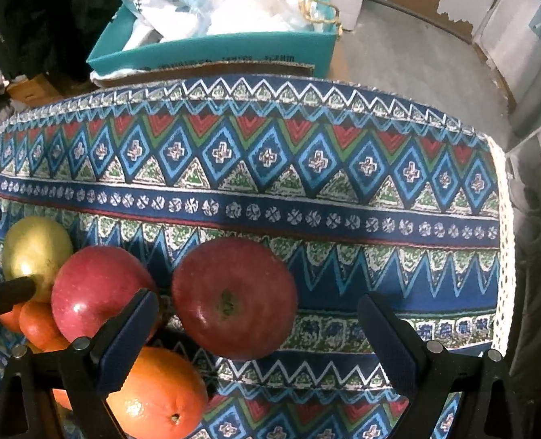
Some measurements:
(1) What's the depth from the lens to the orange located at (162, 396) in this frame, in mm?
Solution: About 97 mm from the camera.
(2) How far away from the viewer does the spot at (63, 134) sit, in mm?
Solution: 174 mm from the camera.
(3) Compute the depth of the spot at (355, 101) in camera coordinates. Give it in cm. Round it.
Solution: Around 17 cm.
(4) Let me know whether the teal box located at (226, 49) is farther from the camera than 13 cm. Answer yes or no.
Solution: yes
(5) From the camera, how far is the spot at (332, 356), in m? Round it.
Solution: Estimated at 0.15 m.
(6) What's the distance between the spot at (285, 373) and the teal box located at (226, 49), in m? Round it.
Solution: The distance is about 0.34 m.
